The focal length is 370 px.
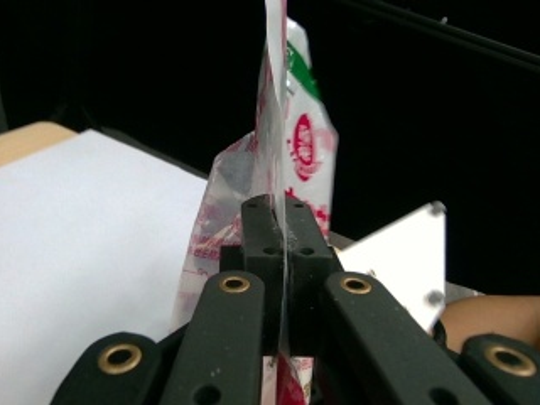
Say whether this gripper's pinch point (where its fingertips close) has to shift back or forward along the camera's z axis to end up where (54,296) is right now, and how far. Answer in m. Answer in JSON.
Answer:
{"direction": "forward", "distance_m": 0.237}

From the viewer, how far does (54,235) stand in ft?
1.362

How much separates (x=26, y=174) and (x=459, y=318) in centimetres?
57.4

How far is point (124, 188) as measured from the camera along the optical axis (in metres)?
0.533

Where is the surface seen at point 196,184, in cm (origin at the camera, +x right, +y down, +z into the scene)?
(-12.3, -3.0, 60.4)

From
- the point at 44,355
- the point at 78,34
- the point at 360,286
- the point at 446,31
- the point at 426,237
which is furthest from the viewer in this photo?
the point at 78,34

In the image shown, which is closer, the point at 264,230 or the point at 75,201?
the point at 264,230

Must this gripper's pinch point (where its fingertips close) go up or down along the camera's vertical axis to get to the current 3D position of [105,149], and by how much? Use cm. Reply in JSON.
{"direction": "up", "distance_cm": 9.8}

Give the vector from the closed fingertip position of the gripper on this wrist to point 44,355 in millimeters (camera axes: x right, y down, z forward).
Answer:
(-197, 126, 189)

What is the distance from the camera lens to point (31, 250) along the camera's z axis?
38.6 cm

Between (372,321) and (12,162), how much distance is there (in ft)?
1.924

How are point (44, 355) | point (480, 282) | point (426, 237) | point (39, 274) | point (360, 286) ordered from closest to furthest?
point (360, 286) < point (426, 237) < point (44, 355) < point (39, 274) < point (480, 282)

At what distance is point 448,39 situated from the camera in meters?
1.101

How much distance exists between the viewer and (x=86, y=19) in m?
1.324

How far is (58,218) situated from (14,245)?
0.064 metres

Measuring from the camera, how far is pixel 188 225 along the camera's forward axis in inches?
20.20

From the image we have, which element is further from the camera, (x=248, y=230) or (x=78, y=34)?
(x=78, y=34)

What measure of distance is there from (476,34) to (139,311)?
4.037 ft

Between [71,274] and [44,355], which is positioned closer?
[44,355]

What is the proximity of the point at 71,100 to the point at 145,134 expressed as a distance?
331 mm

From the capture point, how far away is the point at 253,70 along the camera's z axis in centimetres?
127.8

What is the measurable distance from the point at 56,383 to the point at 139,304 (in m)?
0.107

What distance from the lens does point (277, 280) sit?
0.083m

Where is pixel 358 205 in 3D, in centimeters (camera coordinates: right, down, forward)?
(33.9, 1.0, 145.4)

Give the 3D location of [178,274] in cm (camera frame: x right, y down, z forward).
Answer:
(-11.1, 8.6, 43.2)

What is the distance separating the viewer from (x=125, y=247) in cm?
43.9

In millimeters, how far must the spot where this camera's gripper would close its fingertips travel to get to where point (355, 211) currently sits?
1403
